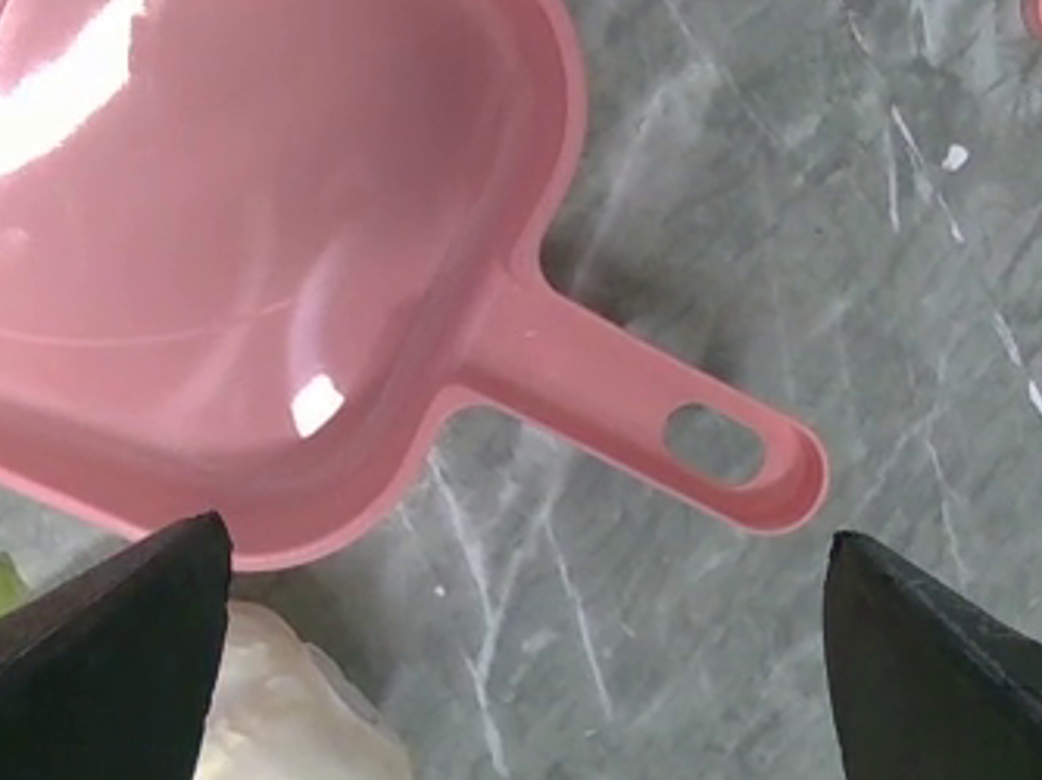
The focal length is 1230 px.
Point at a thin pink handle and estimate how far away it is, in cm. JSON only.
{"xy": [553, 363], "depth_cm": 25.1}
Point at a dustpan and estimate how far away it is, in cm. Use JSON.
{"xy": [191, 198], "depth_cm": 25.3}
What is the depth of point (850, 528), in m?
0.321
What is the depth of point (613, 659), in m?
0.311
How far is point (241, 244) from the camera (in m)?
0.259
